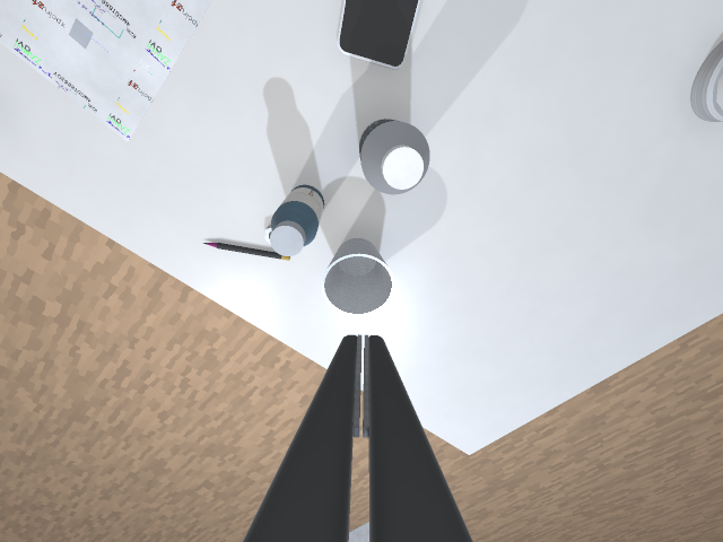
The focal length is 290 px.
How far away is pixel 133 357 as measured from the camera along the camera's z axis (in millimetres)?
1364

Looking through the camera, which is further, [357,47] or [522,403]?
[522,403]

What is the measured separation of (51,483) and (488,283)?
2.867 m

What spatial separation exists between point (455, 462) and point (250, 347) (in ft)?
4.834

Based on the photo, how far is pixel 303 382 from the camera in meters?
1.470

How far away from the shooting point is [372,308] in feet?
1.201

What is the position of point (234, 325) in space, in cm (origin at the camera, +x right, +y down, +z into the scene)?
(-55.7, 24.0, 129.1)

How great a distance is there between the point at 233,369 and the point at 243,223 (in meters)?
1.252

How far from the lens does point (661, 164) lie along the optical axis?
0.363 m

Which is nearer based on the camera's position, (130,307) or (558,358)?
(558,358)

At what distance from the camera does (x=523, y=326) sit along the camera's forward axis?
48.1 cm

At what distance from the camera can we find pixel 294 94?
1.044 ft

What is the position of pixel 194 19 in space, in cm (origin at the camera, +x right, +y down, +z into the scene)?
(-16.2, -24.4, 28.6)

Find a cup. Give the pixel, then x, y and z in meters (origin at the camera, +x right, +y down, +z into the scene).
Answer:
(357,279), at (-0.006, 0.012, 0.417)

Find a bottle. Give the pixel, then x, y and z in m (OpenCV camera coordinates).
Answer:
(398,159), at (0.027, -0.081, 0.213)

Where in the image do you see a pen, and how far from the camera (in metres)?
(247, 251), 0.396 metres

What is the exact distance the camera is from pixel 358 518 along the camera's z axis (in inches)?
85.13

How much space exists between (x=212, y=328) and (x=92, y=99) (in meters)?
1.131

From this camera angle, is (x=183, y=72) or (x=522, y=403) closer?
(x=183, y=72)

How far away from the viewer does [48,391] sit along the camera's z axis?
4.771 feet
